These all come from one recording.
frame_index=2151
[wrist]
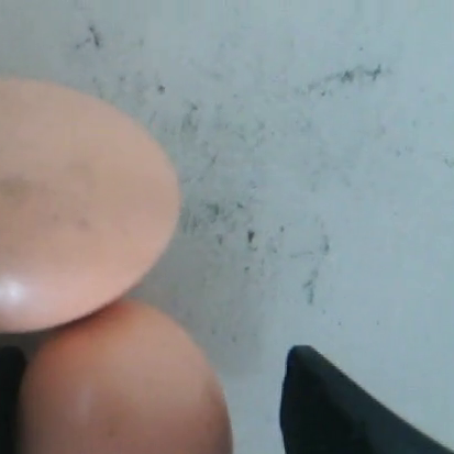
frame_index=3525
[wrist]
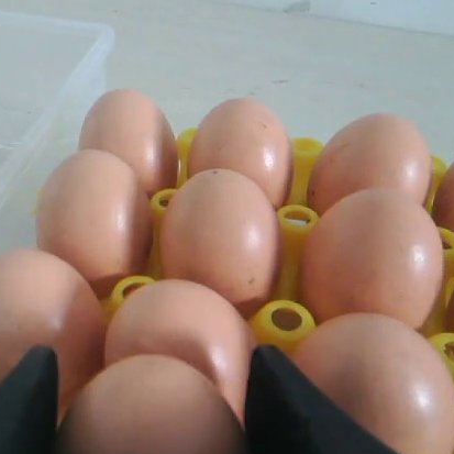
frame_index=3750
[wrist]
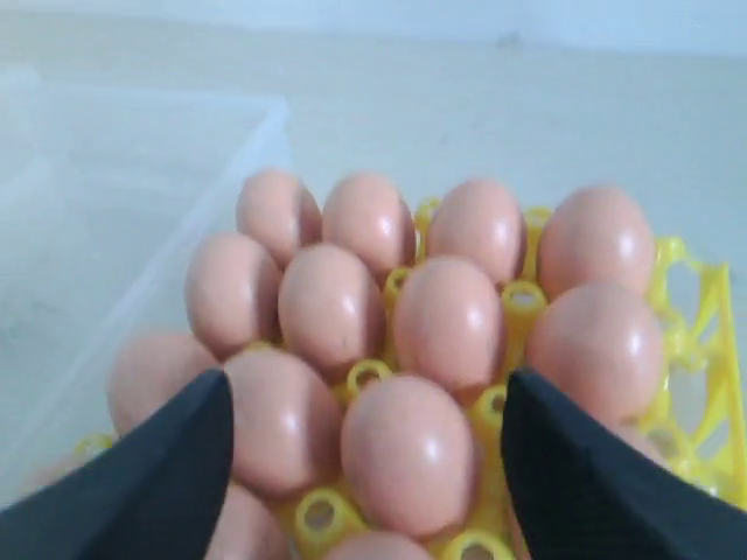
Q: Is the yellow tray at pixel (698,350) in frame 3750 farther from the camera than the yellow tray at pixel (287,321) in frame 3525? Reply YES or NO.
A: YES
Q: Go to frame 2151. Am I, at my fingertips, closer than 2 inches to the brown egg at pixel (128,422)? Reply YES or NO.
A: YES
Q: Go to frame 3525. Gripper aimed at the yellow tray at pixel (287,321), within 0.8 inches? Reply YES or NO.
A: NO
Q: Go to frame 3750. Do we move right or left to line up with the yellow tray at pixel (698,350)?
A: right
